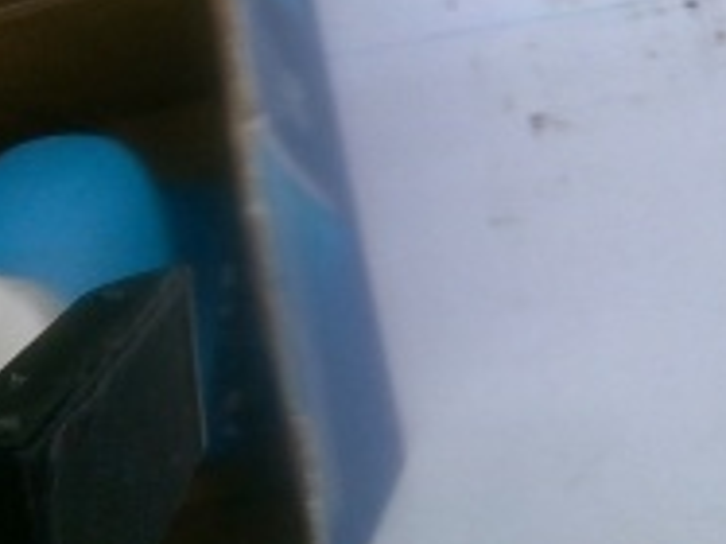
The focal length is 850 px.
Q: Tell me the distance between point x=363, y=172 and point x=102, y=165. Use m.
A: 0.159
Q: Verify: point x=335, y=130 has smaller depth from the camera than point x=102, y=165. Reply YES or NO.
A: NO
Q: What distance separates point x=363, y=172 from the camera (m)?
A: 0.338
